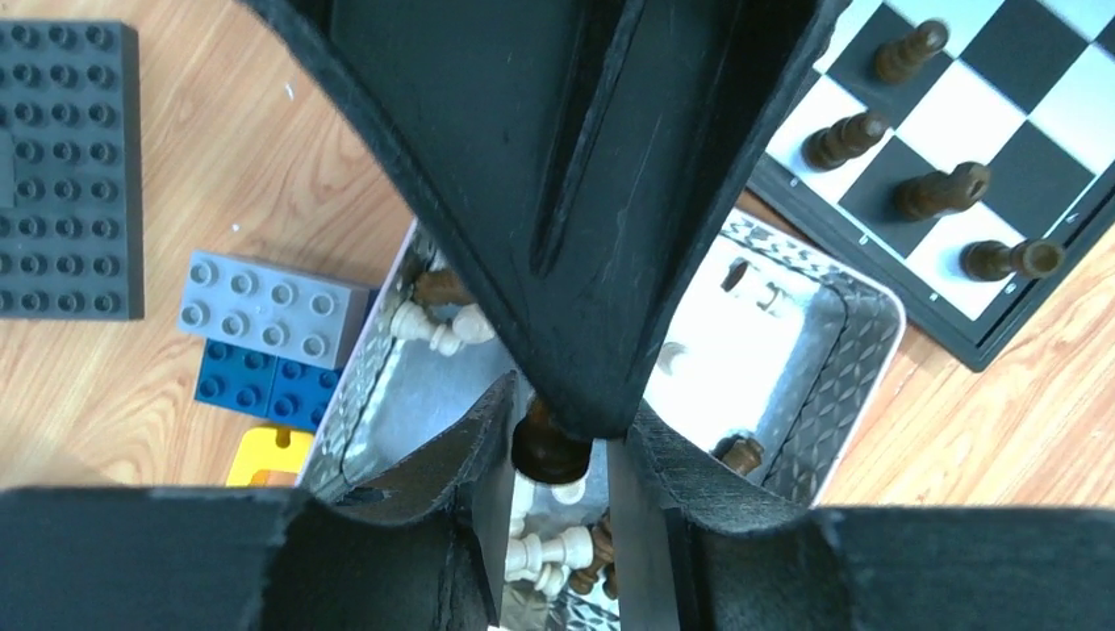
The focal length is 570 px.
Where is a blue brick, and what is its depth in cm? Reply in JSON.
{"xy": [238, 368], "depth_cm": 23.5}
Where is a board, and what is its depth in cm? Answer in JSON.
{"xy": [1005, 105], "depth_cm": 21.6}
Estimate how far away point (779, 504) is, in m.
0.073
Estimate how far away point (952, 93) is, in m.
0.216
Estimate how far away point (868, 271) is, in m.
0.221
